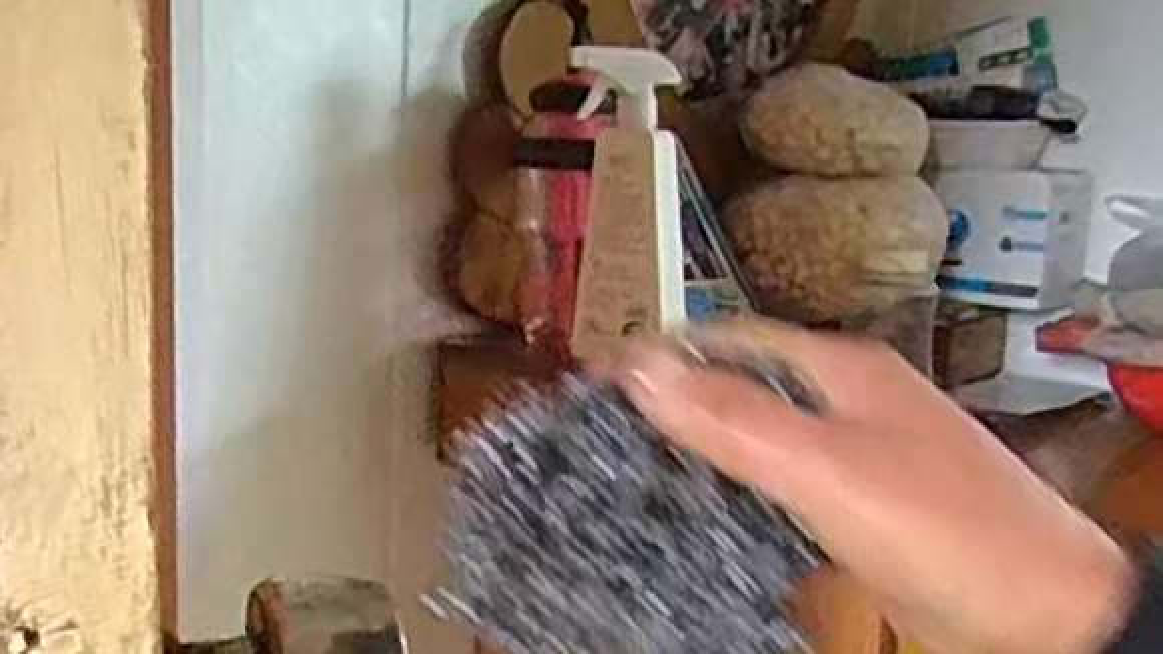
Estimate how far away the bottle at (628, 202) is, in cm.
98.9
